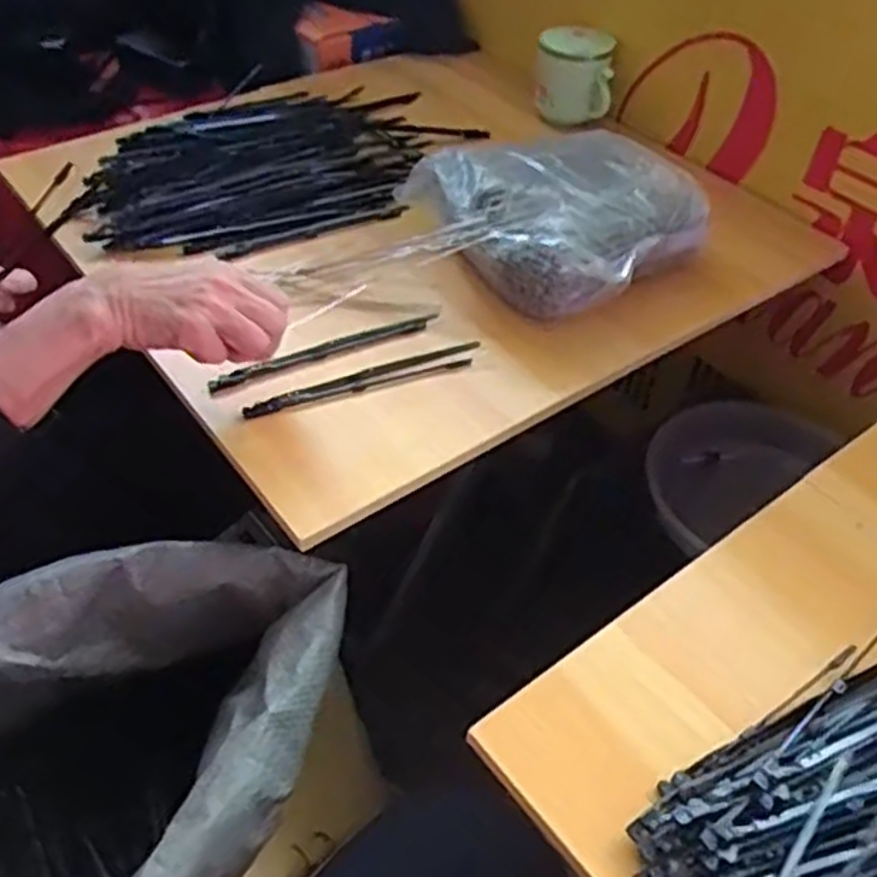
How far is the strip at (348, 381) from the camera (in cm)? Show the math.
Edges: (241, 410), (473, 350)
Actual span ≈ 18.0 cm
Span in the image = √((473 − 241)² + (410 − 350)²) = 240 px
Focal length ≈ 860 px
Distance = focal length × actual span / span in the image = 860 × 18.0 / 240 = 64.5 cm
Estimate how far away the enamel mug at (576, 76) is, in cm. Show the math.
Edges: (574, 25), (574, 126)
Actual span ≈ 11.2 cm
Span in the image = 126 − 25 = 101 px
Distance = focal length × actual span / span in the image = 860 × 11.2 / 101 = 95.4 cm
